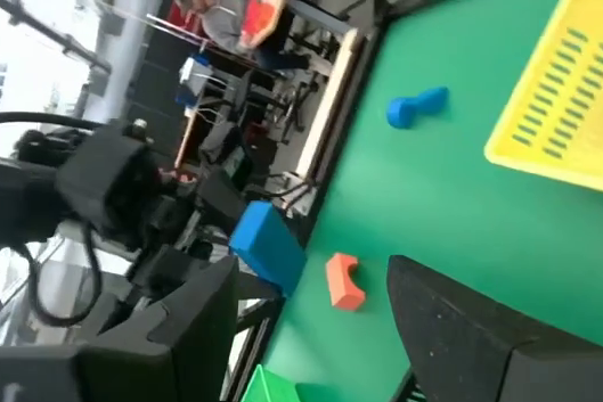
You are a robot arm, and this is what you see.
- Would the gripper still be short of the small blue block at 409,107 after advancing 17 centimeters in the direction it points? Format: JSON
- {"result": true}
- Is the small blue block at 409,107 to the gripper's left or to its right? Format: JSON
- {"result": "right"}
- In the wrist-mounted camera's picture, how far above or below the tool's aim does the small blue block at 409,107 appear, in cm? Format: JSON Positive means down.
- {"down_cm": -1.4}
